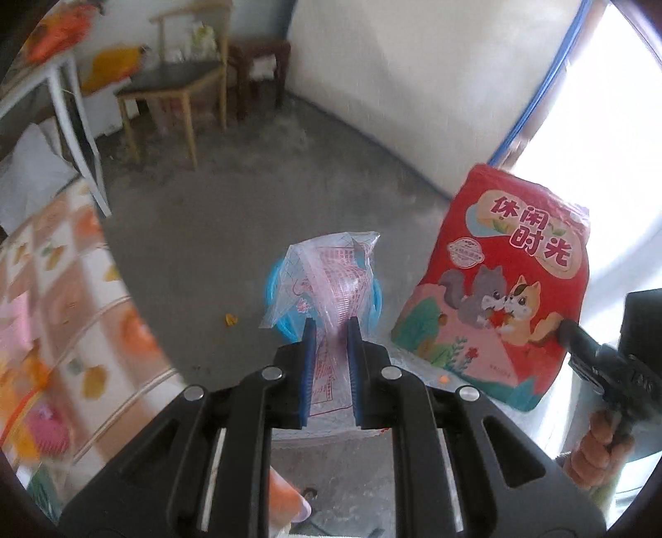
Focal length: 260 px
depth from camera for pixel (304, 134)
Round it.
120 centimetres.
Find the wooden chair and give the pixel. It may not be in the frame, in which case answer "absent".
(178, 78)
